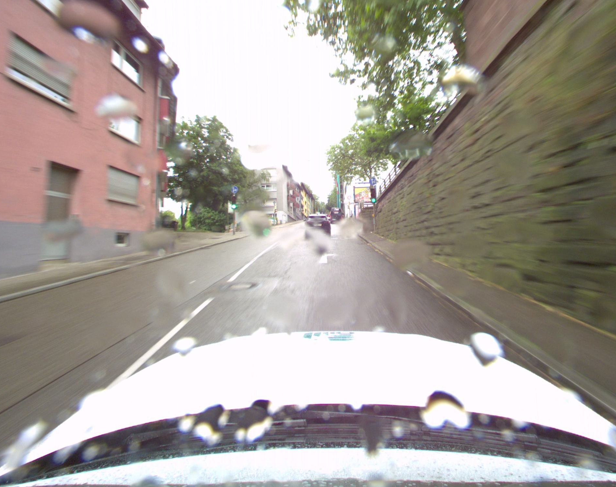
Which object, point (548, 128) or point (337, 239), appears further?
point (337, 239)

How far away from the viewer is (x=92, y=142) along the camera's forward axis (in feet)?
38.8

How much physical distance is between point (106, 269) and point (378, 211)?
16.4m

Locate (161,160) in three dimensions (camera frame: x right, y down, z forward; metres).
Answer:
(-7.34, -4.17, 15.98)

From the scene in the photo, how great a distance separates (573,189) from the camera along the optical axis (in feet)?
13.6

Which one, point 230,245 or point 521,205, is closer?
point 521,205

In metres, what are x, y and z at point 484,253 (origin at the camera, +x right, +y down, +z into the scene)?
(3.73, 0.20, 6.48)

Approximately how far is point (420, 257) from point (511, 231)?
441 cm

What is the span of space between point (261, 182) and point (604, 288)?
52763 mm

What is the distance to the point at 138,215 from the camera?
1481 centimetres

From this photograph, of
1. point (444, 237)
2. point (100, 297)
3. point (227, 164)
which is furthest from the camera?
point (227, 164)

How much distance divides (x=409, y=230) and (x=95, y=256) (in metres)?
12.2

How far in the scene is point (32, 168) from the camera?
9.56 metres

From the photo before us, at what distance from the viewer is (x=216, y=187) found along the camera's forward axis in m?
31.0

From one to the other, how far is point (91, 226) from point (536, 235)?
13635mm

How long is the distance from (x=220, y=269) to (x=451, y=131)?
317 inches

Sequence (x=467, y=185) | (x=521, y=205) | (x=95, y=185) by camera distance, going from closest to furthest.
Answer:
(x=521, y=205) → (x=467, y=185) → (x=95, y=185)

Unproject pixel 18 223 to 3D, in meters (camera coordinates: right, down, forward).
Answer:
(-8.09, -0.59, 9.31)

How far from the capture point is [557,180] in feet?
14.9

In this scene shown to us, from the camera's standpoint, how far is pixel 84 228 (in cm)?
1172

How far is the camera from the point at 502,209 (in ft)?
19.7

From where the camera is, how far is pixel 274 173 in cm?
5828

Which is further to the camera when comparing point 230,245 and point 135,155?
point 230,245
